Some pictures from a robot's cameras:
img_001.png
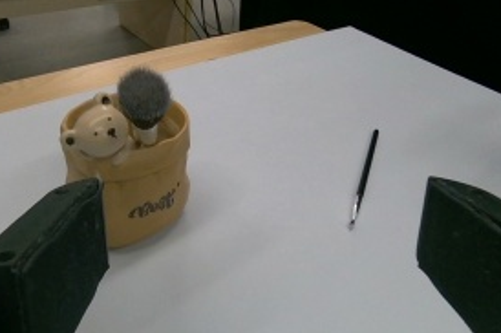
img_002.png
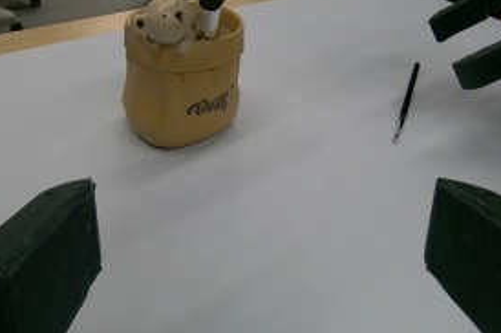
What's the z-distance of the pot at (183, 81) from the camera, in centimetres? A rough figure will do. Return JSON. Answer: {"value_cm": 25}
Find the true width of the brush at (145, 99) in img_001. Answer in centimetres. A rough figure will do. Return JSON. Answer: {"value_cm": 2}
